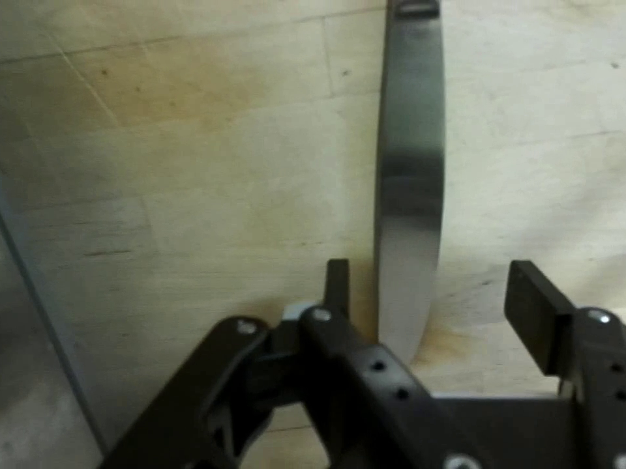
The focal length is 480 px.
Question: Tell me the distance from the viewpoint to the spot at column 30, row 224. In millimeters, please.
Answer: 173 millimeters

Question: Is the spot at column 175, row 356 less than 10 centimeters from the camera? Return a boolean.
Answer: false

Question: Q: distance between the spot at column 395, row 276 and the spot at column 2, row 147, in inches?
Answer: 5.4 inches

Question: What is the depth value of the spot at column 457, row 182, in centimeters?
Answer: 16.2 centimeters

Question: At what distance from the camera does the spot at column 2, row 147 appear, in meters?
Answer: 0.162 meters

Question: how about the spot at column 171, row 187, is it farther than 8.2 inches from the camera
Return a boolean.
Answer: false

